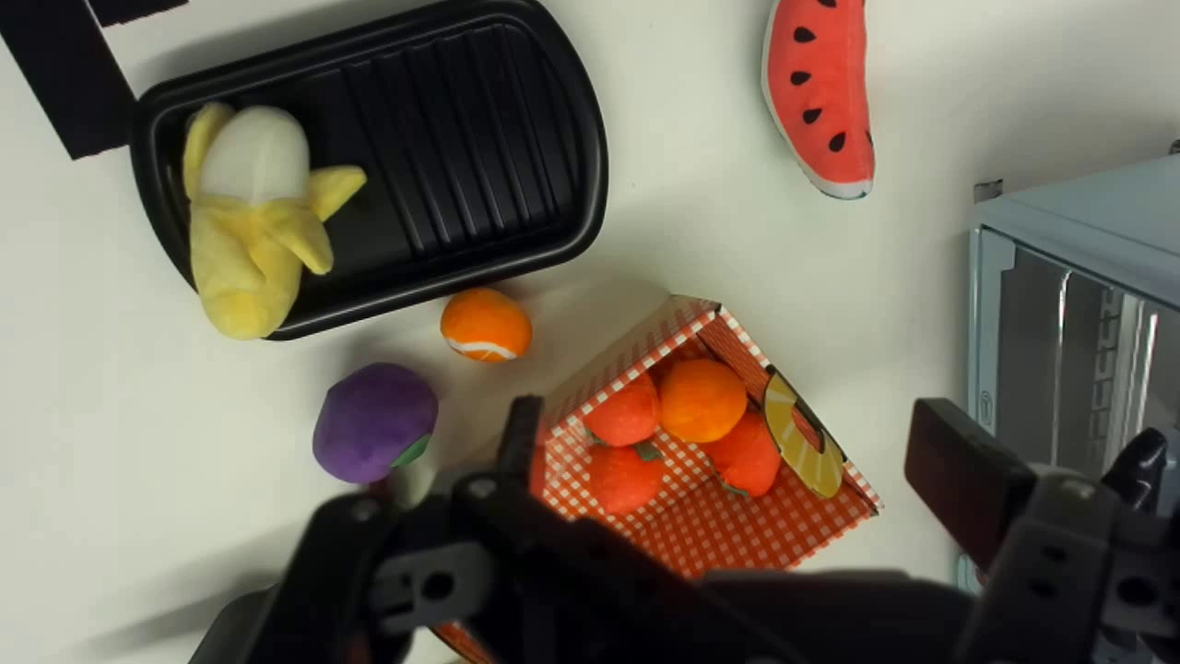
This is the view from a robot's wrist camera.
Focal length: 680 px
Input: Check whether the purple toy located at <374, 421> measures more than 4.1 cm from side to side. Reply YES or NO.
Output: YES
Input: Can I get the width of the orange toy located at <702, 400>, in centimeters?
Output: about 5.7 cm
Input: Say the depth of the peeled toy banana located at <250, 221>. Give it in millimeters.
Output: about 358 mm
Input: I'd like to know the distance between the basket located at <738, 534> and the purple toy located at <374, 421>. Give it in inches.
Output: about 10.0 in
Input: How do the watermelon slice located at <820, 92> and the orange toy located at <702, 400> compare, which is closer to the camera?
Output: the watermelon slice
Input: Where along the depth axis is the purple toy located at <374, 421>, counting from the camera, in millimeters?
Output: about 406 mm
